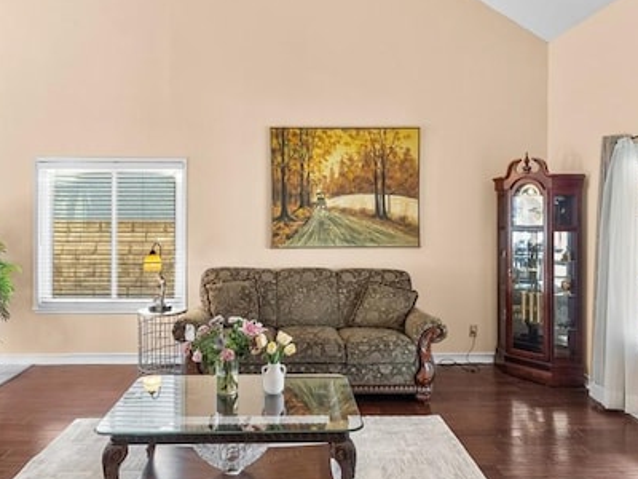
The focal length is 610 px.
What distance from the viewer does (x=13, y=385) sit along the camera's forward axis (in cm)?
558

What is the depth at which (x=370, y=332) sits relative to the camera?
5.47m

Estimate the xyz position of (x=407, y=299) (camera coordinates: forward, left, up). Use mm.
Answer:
(5839, -841, -562)

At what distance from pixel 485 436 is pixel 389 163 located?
291 centimetres

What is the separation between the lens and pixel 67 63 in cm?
616

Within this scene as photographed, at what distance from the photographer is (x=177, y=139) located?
20.6 feet

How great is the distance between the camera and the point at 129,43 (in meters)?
6.19

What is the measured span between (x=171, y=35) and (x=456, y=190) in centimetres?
342

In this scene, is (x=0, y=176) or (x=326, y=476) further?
(x=0, y=176)

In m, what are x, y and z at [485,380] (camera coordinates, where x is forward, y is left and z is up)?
(5.89, -1.58, -1.33)

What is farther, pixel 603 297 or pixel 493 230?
pixel 493 230

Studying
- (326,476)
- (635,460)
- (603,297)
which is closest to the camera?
(326,476)

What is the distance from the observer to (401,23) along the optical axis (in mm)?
6274

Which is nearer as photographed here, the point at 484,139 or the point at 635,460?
the point at 635,460

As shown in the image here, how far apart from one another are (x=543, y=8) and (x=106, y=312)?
17.6 ft

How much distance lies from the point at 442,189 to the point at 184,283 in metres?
2.89

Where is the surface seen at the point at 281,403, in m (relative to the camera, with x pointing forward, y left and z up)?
(3.56, 0.22, -0.94)

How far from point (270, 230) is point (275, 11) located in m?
2.30

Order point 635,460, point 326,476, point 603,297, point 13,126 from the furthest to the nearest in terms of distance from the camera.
point 13,126, point 603,297, point 635,460, point 326,476

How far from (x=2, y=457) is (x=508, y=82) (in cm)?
565

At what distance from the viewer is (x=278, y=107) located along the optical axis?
20.6 feet

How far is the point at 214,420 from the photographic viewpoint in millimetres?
3251

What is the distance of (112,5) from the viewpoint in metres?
6.15
